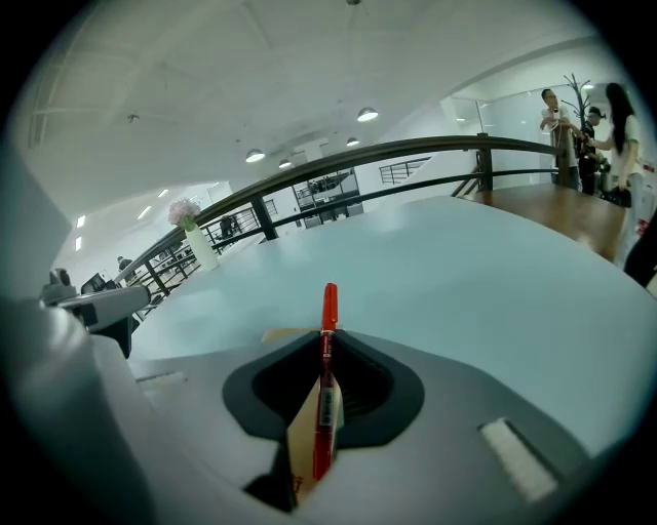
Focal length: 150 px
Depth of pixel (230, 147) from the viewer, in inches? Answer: Looking through the camera, pixel (230, 147) is about 139.3 inches away.
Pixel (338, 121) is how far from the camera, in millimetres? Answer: Along the camera's viewing axis, pixel (338, 121) is 4670 millimetres out.
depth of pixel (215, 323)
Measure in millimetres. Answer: Pixel (215, 323) appears at a camera distance of 250 millimetres.
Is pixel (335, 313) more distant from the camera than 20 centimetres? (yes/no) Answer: no
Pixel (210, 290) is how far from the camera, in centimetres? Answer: Looking through the camera, pixel (210, 290) is about 38.8 centimetres away.
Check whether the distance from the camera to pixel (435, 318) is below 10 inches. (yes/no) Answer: yes
